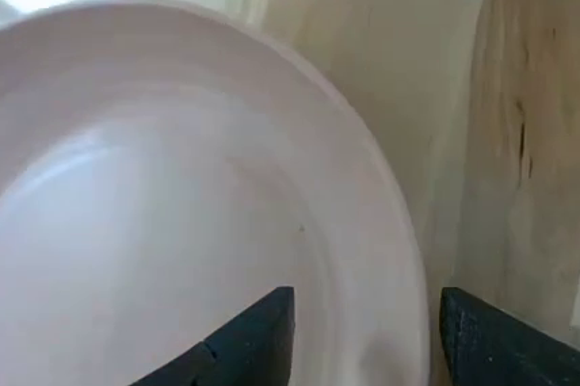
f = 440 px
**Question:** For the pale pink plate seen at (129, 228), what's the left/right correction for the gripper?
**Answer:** left 76 mm

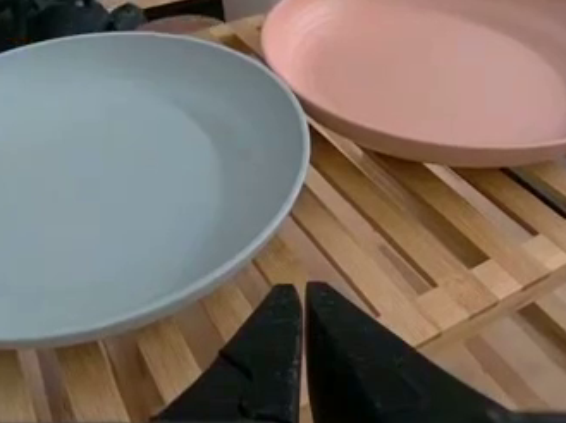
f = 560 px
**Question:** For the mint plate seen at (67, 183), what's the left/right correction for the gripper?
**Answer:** left 92 mm

